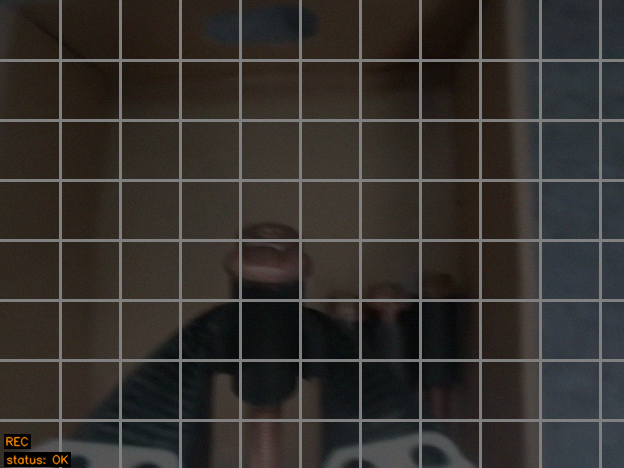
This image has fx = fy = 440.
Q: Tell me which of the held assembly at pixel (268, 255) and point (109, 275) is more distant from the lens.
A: point (109, 275)
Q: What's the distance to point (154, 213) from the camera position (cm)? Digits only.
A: 22.5
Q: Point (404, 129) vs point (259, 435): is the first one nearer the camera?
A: No.
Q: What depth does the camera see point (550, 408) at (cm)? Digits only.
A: 18.4
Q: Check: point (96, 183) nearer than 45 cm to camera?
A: Yes.
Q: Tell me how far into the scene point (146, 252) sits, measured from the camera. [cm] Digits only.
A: 22.2
